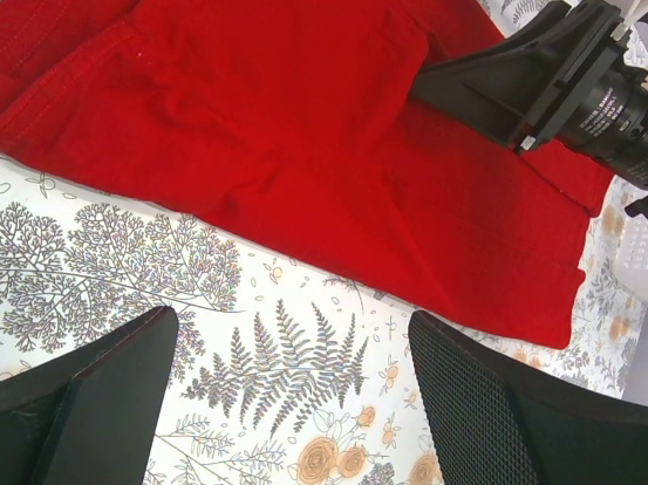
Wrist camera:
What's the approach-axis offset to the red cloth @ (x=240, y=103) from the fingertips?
That'd be 16 cm.

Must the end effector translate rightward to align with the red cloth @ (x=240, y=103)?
No.

